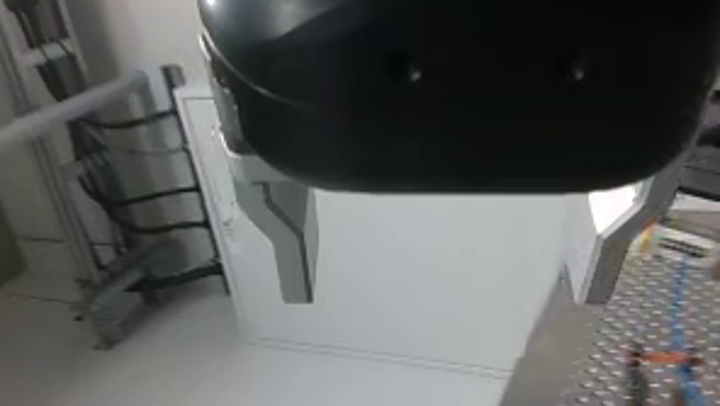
Does the camera see point <636, 385> at a greater distance than point <543, 86>? Answer yes or no.
Yes.
What is the distance between the camera and point <689, 249>? (in inches) Round it. Number only.
18
Range to point <541, 57>? (in inches) Round it. Number only.
3
How far is point <88, 305> from me, looking through this camera? (in inches) Round it. Number only.
81
Range to point <76, 100>? (in inches) Round it. Number only.
73
Distance from camera to point <178, 207>: does it exceed 40 inches? Answer yes or no.
Yes.
